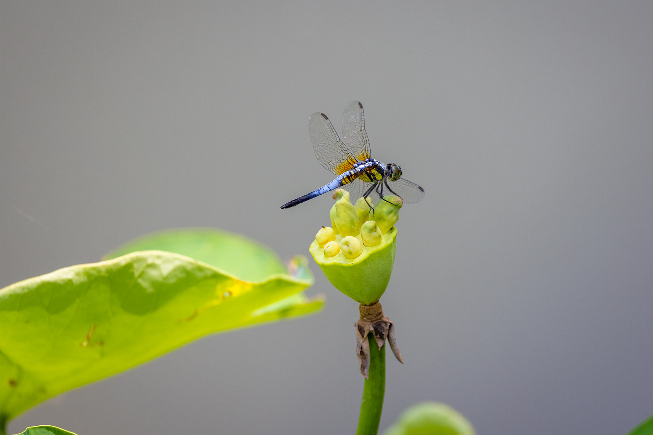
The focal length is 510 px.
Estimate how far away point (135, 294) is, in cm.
9.7
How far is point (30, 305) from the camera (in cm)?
9.1
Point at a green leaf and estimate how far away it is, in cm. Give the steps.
Location: (212, 250)
Endpoints: (106, 254), (285, 266)
Apparent size = sqrt((285 - 106)^2 + (266 - 254)^2) = 179 px
Actual size: about 6.4 cm
Distance = focal length * actual size / apparent size = 510 * 6.4 / 179 = 18.2 cm
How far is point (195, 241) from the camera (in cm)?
18.6
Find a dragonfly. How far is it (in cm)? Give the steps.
Location: (354, 161)
Endpoints: (309, 122), (413, 202)
Apparent size = sqrt((413 - 309)^2 + (202 - 122)^2) = 131 px
Actual size: about 3.5 cm
Distance = focal length * actual size / apparent size = 510 * 3.5 / 131 = 13.6 cm
